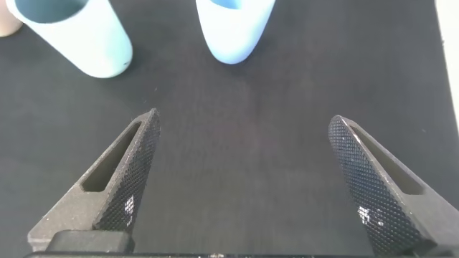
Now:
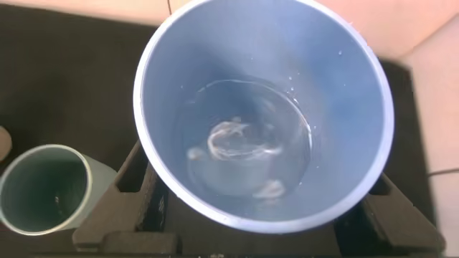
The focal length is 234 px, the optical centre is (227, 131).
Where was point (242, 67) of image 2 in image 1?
out of view
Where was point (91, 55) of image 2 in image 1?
out of view
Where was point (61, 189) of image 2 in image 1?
hidden
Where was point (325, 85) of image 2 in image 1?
out of view
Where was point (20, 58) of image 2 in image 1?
out of view
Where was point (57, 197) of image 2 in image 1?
hidden
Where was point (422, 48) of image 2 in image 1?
out of view
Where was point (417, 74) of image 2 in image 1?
out of view
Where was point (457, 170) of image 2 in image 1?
out of view
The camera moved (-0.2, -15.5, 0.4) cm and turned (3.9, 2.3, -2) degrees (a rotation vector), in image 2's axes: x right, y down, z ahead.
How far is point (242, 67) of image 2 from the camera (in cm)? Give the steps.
In image 1: out of view, so can't triangulate
Depth by eye ≈ 12.5 cm
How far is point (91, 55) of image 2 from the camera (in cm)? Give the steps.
In image 1: out of view, so can't triangulate
Depth by eye ≈ 34.4 cm
